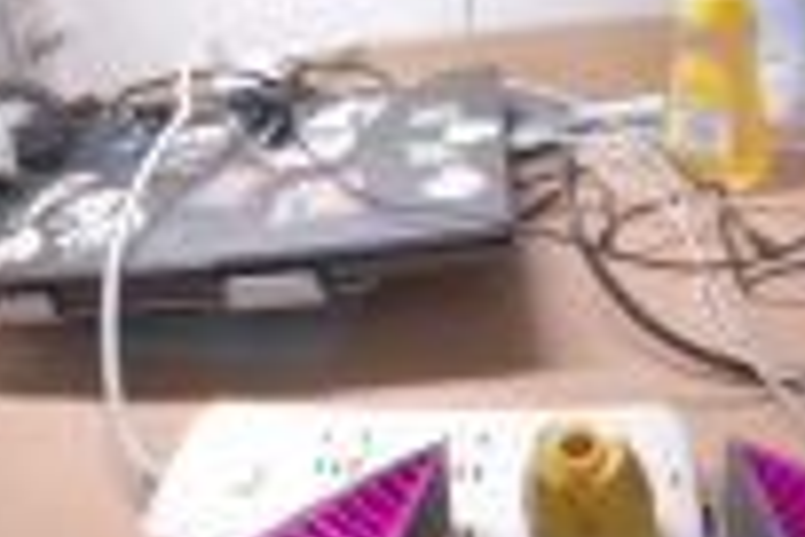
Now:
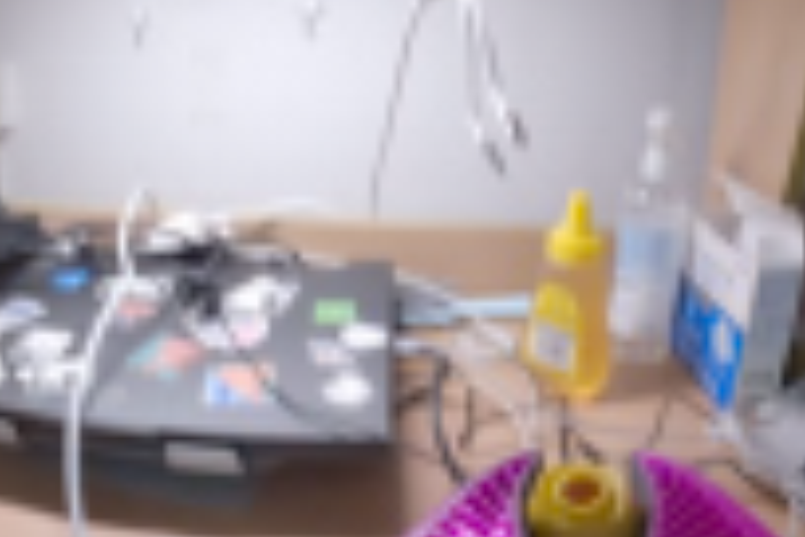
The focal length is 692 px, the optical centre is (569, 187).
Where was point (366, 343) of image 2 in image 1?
[475, 137]
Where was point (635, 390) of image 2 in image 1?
[795, 180]
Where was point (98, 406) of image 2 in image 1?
[145, 250]
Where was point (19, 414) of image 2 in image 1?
[54, 281]
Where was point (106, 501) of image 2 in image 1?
[161, 371]
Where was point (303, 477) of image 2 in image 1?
[408, 309]
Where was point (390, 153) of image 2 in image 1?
out of view
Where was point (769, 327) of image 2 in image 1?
out of view
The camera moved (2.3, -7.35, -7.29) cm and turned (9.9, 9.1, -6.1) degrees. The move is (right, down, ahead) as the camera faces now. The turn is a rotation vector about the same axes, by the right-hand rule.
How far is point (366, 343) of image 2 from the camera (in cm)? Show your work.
In image 1: (475, 137)
Lens distortion: too large to triangulate
Depth by eye ~ 42.9 cm
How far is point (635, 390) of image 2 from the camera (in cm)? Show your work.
In image 1: (795, 180)
Lens distortion: too large to triangulate
Depth by eye ~ 51.7 cm
